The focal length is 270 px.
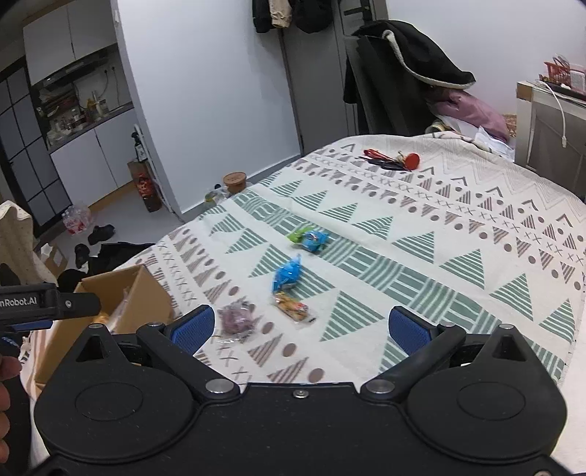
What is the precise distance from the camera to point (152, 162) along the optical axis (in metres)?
1.39

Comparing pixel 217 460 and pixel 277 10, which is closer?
pixel 217 460

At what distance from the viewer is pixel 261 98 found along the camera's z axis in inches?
59.43

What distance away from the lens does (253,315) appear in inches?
13.72

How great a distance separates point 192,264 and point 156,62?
122.1 centimetres

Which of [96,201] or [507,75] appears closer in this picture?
[507,75]

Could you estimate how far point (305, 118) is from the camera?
1.67 m

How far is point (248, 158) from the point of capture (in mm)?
1637

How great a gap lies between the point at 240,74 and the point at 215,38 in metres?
0.28

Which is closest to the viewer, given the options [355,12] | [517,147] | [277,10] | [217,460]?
[217,460]

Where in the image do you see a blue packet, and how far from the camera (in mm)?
[288, 275], 364 mm

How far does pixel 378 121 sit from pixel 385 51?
24.1 cm

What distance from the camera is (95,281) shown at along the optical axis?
0.34 metres

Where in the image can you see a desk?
(549, 121)

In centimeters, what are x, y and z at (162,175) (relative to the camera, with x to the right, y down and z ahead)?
(-79.9, -38.0, 139.8)

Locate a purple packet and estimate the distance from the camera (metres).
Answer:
[236,319], 0.324 metres

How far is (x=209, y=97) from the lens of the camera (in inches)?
51.38

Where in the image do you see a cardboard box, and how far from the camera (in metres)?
(143,293), 0.310 metres

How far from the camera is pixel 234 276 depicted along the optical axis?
0.41 metres

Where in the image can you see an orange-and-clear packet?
(293, 307)

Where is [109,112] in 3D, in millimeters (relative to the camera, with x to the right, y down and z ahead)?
(-1785, -1197, 1870)

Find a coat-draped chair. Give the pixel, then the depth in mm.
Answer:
(403, 66), 685 mm

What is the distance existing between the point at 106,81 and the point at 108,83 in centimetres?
4.0
